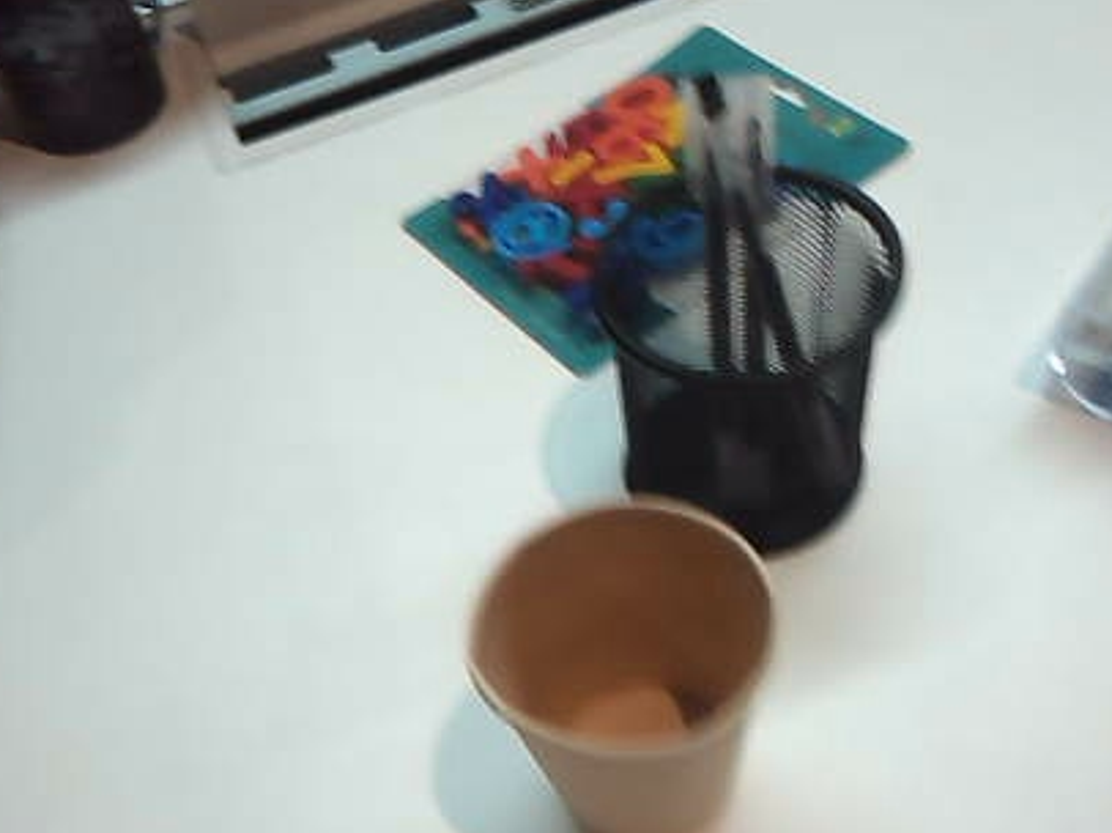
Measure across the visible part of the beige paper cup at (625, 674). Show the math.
Actual span: about 7.3 cm
Opposite edges: (529, 749), (763, 568)
Span in the image = sqrt((763 - 529)^2 + (749 - 568)^2) = 296 px
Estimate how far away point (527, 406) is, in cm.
47.1
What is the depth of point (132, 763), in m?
0.408
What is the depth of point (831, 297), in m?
0.403
